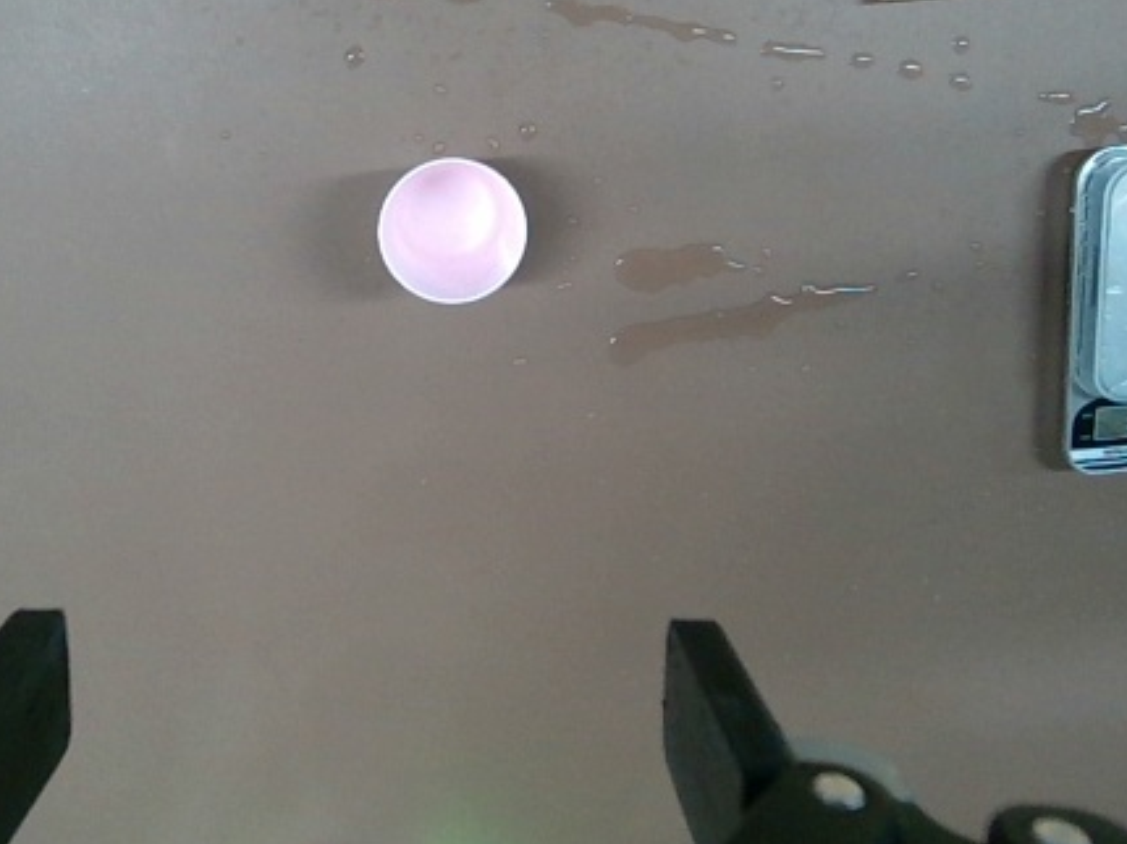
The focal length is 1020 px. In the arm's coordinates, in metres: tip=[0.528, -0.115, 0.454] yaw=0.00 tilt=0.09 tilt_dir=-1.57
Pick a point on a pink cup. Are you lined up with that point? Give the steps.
Pink cup: pixel (457, 231)
Going straight down, the gripper lands at: (414, 275)
Gap right in the picture ~ 0.024 m
Gap up in the picture ~ 0.019 m
Picture right, in the arm's axes = (cos(yaw), sin(yaw)) = (cos(0.00), sin(0.00)) = (1.000, 0.000)
Picture up, in the arm's axes = (-sin(yaw), cos(yaw)) = (0.000, 1.000)
Move = gap right * picture right + gap up * picture up = 0.024 * (1.000, 0.000) + 0.019 * (0.000, 1.000) = (0.024, 0.019) m
New position = tip + move = (0.528, -0.115) + (0.024, 0.019) = (0.552, -0.096) m
Length of the move = sqrt(0.024**2 + 0.019**2) = 0.031 m
Lined up (within 0.02 m)? 0.031 >= 0.02, so no
